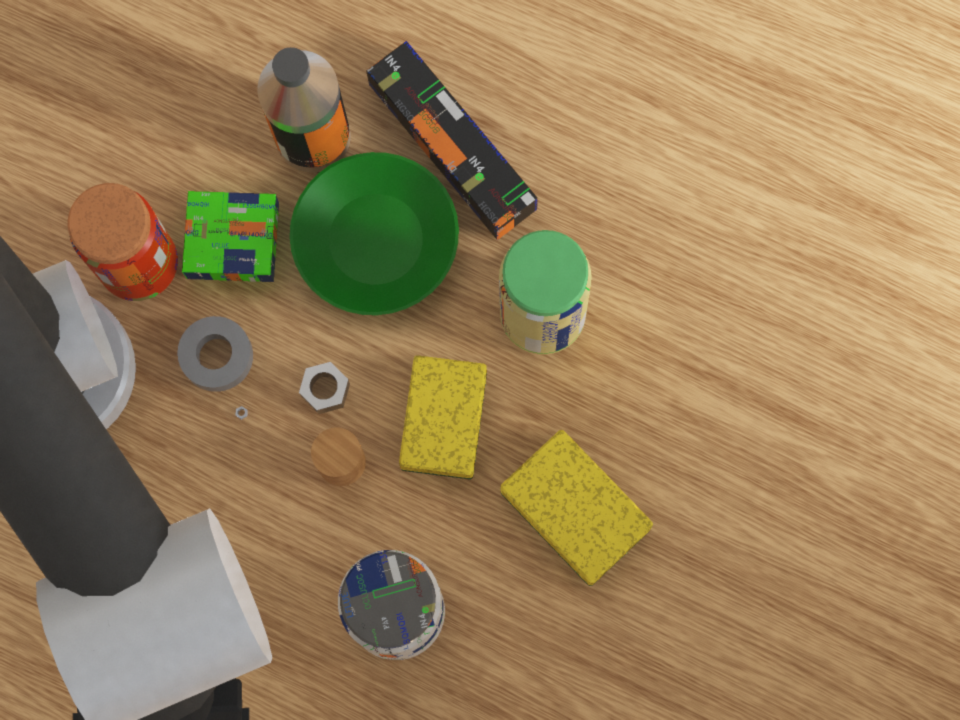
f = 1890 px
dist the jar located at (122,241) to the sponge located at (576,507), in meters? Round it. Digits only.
0.4
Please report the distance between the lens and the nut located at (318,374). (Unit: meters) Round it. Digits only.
1.7
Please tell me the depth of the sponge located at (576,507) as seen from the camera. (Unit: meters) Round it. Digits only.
1.6
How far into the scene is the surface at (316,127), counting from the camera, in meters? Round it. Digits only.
1.6
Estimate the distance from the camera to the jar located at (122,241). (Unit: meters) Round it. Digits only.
1.6
